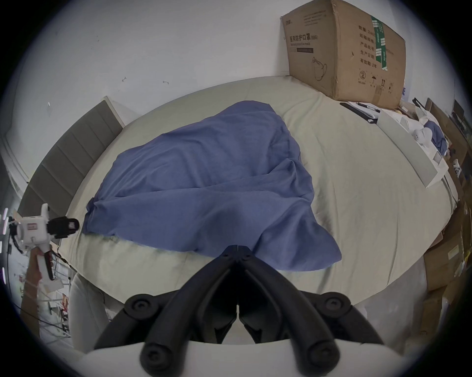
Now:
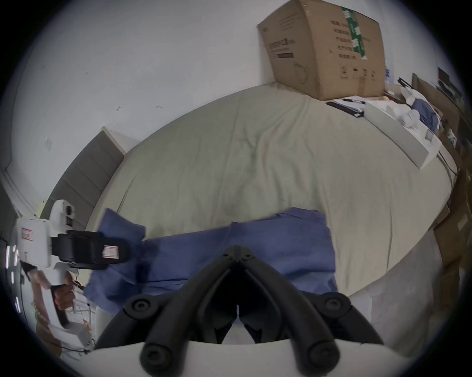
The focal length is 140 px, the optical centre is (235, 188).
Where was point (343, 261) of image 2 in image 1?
[346, 268]
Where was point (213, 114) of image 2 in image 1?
[221, 96]
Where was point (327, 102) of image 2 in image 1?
[340, 103]
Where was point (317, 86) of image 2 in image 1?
[333, 85]
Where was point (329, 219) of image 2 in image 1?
[336, 219]
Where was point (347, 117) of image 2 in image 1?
[360, 121]
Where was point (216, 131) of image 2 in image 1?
[221, 111]
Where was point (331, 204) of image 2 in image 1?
[340, 203]
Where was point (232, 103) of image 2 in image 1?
[242, 88]
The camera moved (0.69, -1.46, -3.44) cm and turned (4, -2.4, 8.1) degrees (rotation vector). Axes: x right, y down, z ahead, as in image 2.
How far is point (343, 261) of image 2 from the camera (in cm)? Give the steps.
In image 1: (346, 268)
Lens distortion: too large to triangulate
Depth ~ 14.5 cm
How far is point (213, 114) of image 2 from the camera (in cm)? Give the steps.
In image 1: (221, 96)
Lens distortion: too large to triangulate
Depth ~ 66.5 cm
